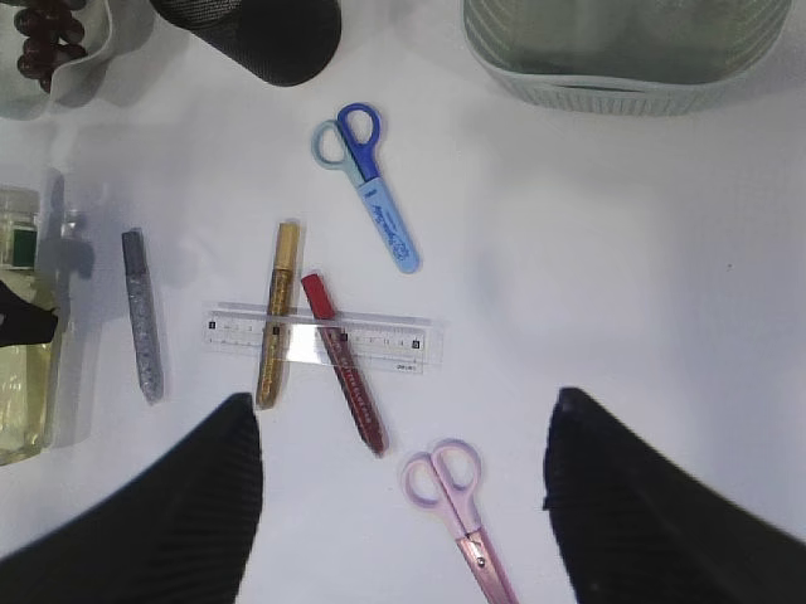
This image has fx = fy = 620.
Input: Would a 20 in advance of the TCP along its approach vector fall short of the blue scissors seen at (357, 162)? Return a boolean.
Output: False
Input: You're looking through the wrist camera. How would you move to aim straight at the pink scissors seen at (455, 506)? Give it in inches.
Output: 1.5 in to the right, 8.6 in down
Input: If I wanted my jaws lined up with the ruler, how far would I slide sideways? Give it in inches.
Output: 0.3 in to the right
